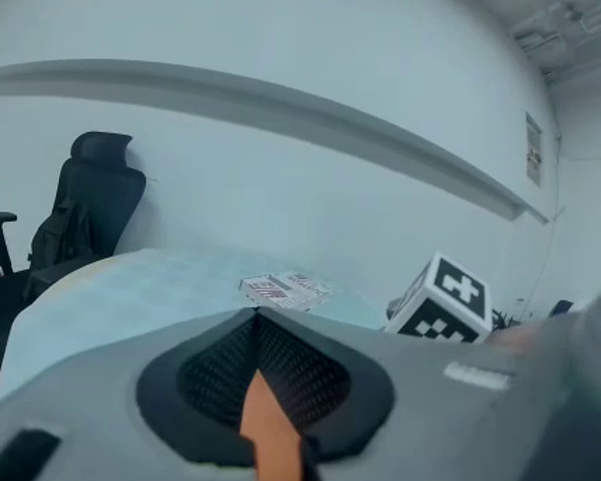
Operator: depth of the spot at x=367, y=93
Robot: 82.5 centimeters
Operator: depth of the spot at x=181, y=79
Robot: 68.3 centimeters
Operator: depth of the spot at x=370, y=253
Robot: 117.3 centimeters
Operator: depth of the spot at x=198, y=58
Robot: 59.0 centimeters
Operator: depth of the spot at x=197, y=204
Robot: 85.9 centimeters
